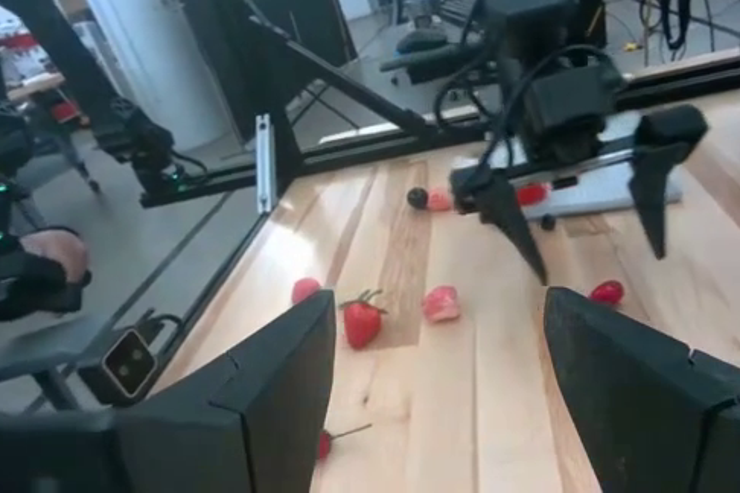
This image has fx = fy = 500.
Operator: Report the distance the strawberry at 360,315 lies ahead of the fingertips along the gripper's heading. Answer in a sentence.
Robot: Along where the gripper points, the separation between its tips and the strawberry at 360,315 is 0.243m.
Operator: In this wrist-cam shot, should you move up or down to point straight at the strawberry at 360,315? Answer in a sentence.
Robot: As shown by the wrist cam, the gripper reaches the strawberry at 360,315 in aim by moving down.
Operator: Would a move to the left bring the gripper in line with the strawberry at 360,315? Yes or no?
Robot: yes
